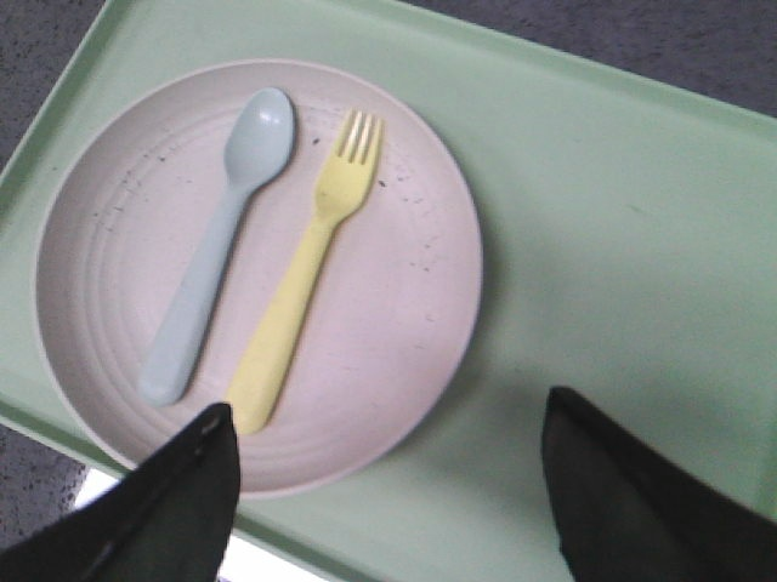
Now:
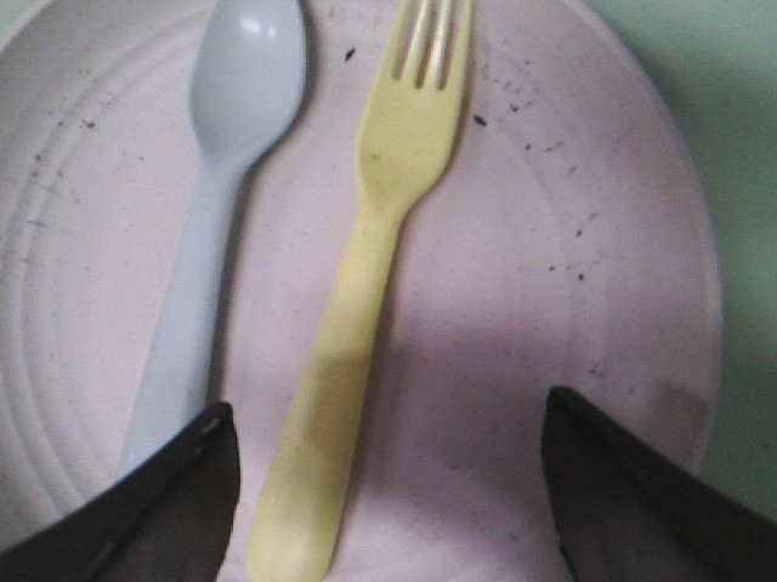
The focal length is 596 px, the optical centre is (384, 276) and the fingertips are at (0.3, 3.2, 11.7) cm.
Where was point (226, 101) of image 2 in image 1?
[245, 155]
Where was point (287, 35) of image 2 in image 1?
[283, 126]
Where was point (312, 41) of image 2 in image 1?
[296, 131]
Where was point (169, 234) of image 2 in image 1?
[199, 225]
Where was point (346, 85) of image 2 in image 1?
[312, 156]
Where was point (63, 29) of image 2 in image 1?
[158, 105]
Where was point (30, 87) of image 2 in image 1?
[134, 134]
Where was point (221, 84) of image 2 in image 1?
[244, 146]
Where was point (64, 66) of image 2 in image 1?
[155, 125]
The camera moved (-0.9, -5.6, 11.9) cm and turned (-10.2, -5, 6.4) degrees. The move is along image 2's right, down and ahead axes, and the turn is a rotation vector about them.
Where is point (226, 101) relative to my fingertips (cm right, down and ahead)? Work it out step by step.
Same point in image 1: (245, 155)
Lens distortion: small
Without the rotation = (245, 155) rotated by (10.2, 5, -6.4) degrees = (274, 57)
Disparity in x = 274 - 226 = 48 px
Pixels from centre = 274 - 384 = -110 px
Depth = (focal length × move right - pixels from centre × move ahead) / disparity = (596 × (-0.9) - (-110) × 11.9) / 48 = (-536.4 - (-1309)) / 48 = 772.6 / 48 = 16.1 cm
Right of the camera = (x - centre x) × depth / focal length = (226 - 384) × 16.1 / 596 = -4.3 cm
Down from the camera = (y - centre y) × depth / focal length = (101 - 276) × 16.1 / 596 = -4.7 cm
From the fingertips = (right, down, depth) - fingertips = (-4.3, -4.7, 16.1) - (0.3, 3.2, 11.7) = (-4.6, -7.9, 4.4) cm
Is that point where the fingertips would close? no
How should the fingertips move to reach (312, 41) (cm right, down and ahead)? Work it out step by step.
Same point in image 1: (296, 131)
Lens distortion: small, but there's too little parallax to triangulate reliably
Depth ≈ 15.8 cm
Right of the camera = (x - centre x) × depth / focal length = (312 - 384) × 15.8 / 596 = -1.9 cm
Down from the camera = (y - centre y) × depth / focal length = (41 - 276) × 15.8 / 596 = -6.2 cm
From the fingertips = (right, down, depth) - fingertips = (-1.9, -6.2, 15.8) - (0.3, 3.2, 11.7) = (-2.2, -9.4, 4.1) cm
Is that point where the fingertips would close? no
